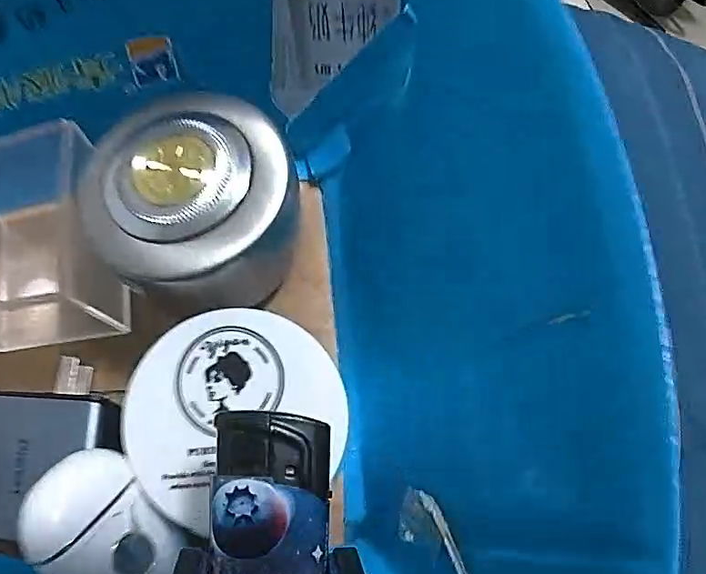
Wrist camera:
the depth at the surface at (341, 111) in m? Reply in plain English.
Close to 0.186 m.
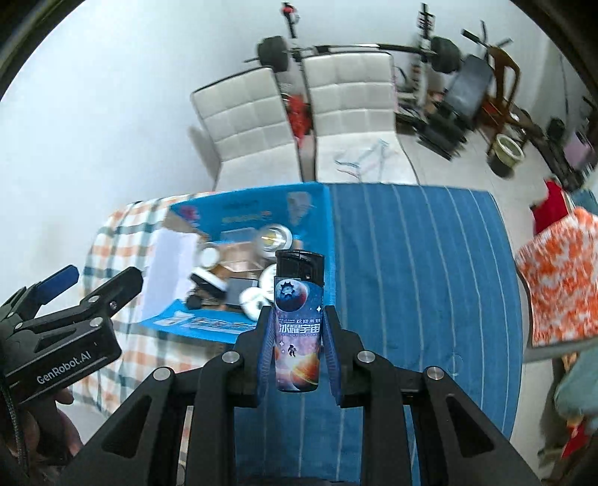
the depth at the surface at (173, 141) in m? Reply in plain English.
Close to 0.907 m.
